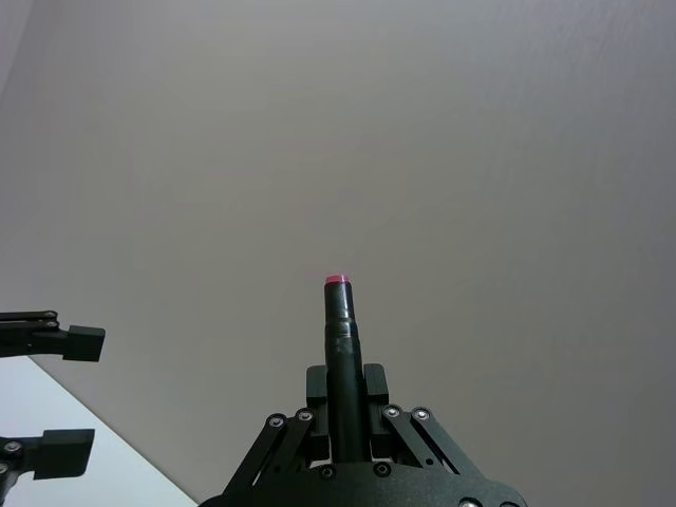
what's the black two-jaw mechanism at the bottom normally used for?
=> It's normally used for gripping and holding objects.
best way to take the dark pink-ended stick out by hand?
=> Support its body, then open the jaws.
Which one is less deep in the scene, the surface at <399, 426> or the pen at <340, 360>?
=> the surface at <399, 426>
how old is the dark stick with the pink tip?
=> I can't tell its age from the photo.
